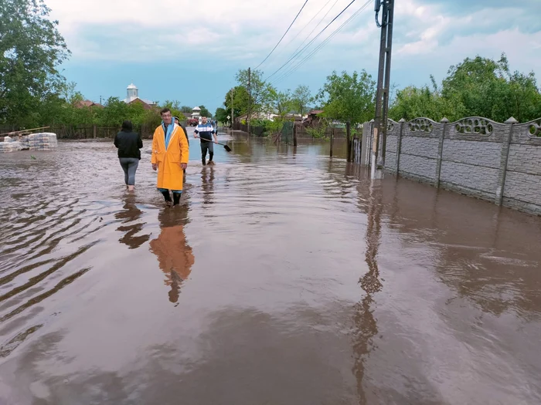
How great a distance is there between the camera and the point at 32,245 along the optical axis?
5.70 metres

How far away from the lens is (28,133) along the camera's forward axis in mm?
31734

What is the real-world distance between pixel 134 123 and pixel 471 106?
3063cm

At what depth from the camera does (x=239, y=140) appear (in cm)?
3722

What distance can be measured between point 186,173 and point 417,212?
7.46m

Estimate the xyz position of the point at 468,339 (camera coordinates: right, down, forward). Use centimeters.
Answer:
(155, 107, 342)

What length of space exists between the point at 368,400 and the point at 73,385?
6.13ft

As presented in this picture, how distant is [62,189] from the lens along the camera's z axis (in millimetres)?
10188

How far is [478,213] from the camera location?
8.16m

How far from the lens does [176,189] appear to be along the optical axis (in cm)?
786

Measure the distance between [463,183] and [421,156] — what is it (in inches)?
92.7

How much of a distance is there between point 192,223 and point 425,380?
480 cm

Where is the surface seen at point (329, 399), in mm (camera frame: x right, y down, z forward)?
(364, 1214, 2697)

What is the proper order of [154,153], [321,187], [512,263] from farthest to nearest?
1. [321,187]
2. [154,153]
3. [512,263]

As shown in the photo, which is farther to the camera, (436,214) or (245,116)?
(245,116)

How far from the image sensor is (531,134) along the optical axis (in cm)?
806

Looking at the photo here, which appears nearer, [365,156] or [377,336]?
[377,336]

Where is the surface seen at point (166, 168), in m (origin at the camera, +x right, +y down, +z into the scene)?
(-1.82, -0.60, 7.68)

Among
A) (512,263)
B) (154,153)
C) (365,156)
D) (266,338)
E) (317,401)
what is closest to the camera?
(317,401)

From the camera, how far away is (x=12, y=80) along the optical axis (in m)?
30.3

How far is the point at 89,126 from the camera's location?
38.8m

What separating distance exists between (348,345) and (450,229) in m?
4.29
